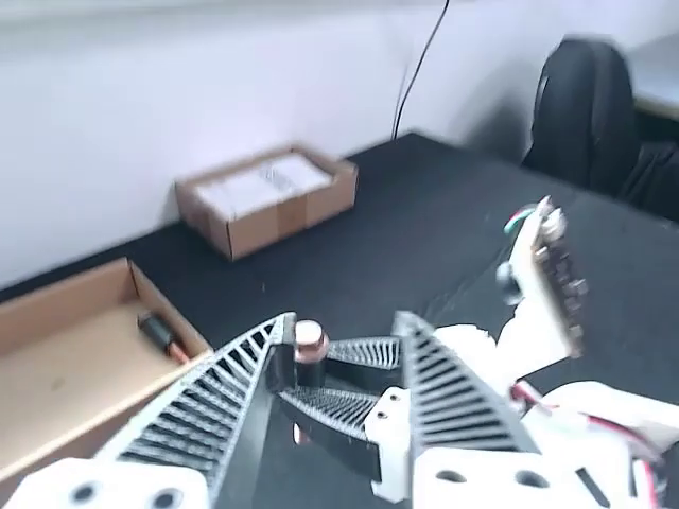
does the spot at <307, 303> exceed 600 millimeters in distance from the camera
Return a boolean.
False
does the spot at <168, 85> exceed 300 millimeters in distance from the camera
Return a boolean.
True
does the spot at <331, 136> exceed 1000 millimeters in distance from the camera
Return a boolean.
False
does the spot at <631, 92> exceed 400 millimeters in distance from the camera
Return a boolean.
True
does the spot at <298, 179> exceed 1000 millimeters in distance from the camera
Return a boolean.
False
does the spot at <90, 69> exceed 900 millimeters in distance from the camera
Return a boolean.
False
